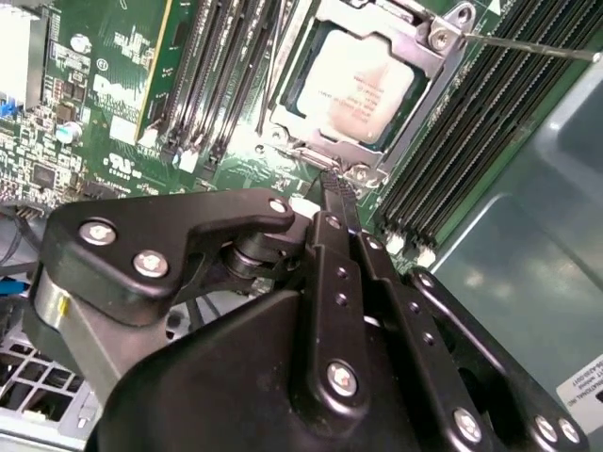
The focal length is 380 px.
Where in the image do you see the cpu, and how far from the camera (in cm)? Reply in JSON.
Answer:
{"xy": [353, 81], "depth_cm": 16.6}

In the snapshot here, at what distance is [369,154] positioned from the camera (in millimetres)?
186

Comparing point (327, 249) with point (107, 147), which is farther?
point (107, 147)

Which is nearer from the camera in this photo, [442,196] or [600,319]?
[600,319]

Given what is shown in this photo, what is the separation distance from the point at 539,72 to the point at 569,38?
16 mm

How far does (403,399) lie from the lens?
74 millimetres

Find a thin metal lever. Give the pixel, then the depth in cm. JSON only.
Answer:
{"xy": [530, 46], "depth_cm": 12.2}

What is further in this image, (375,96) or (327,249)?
(375,96)

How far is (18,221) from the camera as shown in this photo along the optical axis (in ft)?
0.710

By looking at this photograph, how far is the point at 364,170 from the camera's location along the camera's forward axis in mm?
191

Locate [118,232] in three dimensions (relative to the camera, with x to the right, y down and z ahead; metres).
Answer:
(-0.036, 0.002, 0.074)

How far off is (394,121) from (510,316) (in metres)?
0.101

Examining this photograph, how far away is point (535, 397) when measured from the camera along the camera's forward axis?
86 mm

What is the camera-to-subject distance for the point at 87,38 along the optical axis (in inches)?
6.57

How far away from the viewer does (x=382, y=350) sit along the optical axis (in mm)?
85

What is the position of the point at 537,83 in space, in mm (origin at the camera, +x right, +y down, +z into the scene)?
(109, -64, 169)

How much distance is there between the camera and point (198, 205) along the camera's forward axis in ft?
0.313

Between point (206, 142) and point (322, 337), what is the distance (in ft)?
0.460

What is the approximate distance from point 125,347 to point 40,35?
0.167 meters
